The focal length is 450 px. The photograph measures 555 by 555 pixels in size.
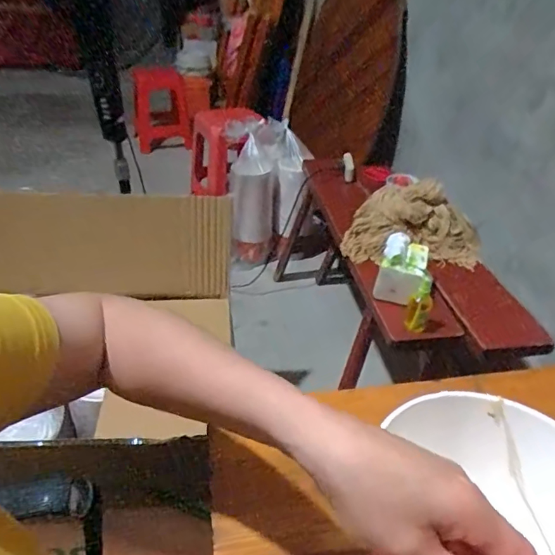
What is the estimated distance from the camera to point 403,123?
61.32 inches

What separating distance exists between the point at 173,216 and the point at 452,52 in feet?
3.36

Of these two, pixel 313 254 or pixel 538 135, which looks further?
pixel 313 254

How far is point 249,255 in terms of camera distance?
1.79 metres

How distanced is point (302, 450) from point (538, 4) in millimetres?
1182

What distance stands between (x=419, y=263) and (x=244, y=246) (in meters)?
1.00

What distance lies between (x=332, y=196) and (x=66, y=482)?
130.7 centimetres

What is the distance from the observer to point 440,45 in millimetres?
1373

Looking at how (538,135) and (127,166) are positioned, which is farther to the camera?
(127,166)

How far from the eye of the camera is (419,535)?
21.9 centimetres

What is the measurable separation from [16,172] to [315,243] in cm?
119.2

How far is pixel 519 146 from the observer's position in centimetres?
114.8

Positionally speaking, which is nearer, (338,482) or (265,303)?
(338,482)

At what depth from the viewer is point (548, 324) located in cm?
107.2

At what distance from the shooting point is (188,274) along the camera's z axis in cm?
100.6

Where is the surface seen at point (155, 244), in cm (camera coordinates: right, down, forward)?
(-25.5, -6.8, 95.2)

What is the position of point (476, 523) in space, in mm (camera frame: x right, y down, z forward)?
(96, 119, 219)

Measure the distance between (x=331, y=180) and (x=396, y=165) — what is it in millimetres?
223

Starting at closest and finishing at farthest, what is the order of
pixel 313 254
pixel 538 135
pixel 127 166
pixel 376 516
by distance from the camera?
pixel 376 516, pixel 538 135, pixel 127 166, pixel 313 254

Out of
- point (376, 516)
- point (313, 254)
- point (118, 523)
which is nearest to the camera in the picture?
point (376, 516)

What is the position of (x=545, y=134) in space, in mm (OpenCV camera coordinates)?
(632, -337, 1072)

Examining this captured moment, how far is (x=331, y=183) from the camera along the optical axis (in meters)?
1.55

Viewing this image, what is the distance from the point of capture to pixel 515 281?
1174 mm
